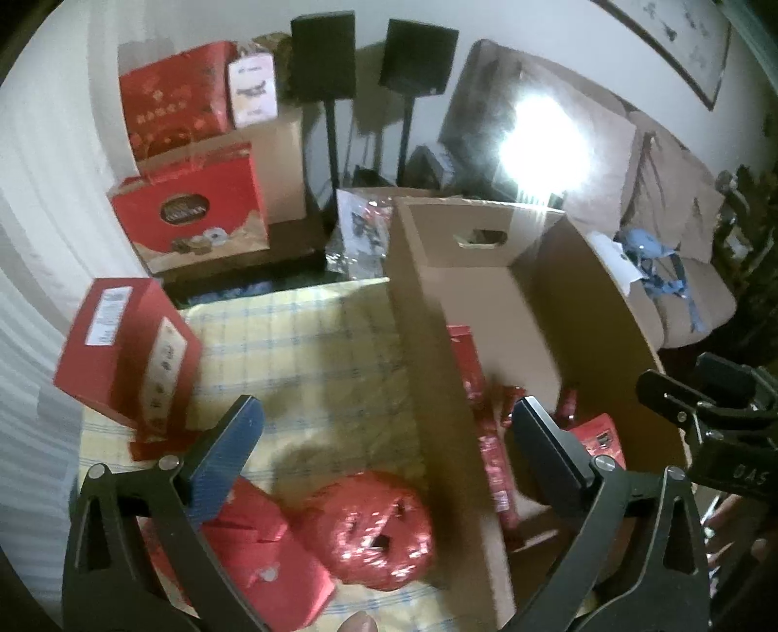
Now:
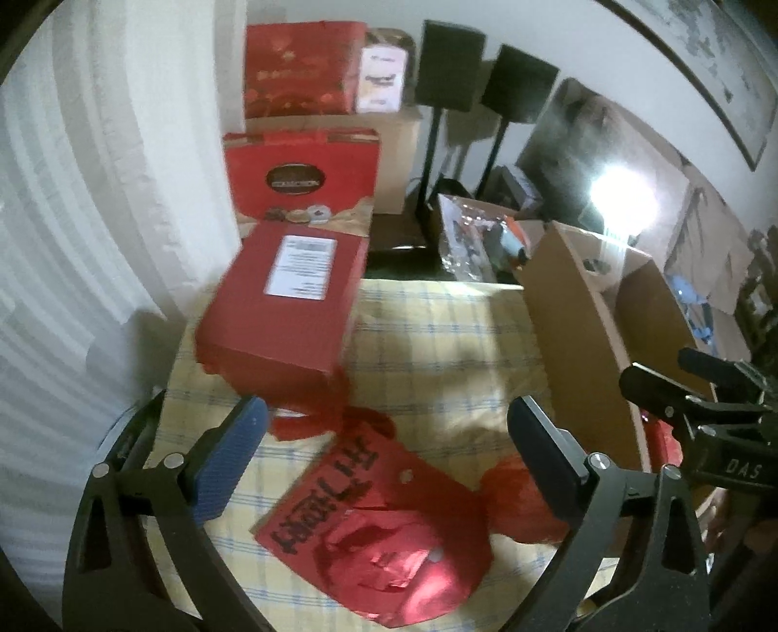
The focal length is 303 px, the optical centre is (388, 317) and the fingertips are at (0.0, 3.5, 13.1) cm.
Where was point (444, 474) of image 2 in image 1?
[269, 495]
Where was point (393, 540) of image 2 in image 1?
[240, 557]
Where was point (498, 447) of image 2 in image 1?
[335, 468]
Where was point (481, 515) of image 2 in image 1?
[299, 539]
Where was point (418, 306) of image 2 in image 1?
[259, 322]
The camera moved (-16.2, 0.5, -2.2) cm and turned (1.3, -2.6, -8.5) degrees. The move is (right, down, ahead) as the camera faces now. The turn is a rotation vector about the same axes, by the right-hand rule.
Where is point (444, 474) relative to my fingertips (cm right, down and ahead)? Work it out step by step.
In image 1: (269, 495)
Lens distortion: too large to triangulate
Estimated depth ≈ 22.8 cm
Right of the camera ≈ 4.7 cm
Down from the camera ≈ 13.2 cm
From the fingertips = (right, down, depth) − fingertips = (4.7, 13.2, 22.8) − (0.0, 3.5, 13.1) = (4.7, 9.7, 9.7) cm
Between the fingers? no
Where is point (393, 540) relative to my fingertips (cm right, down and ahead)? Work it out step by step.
In image 1: (240, 557)
Lens distortion: too large to triangulate
Estimated depth ≈ 18.2 cm
Right of the camera ≈ 0.4 cm
Down from the camera ≈ 16.6 cm
From the fingertips = (right, down, depth) − fingertips = (0.4, 16.6, 18.2) − (0.0, 3.5, 13.1) = (0.4, 13.1, 5.1) cm
Between the fingers? no
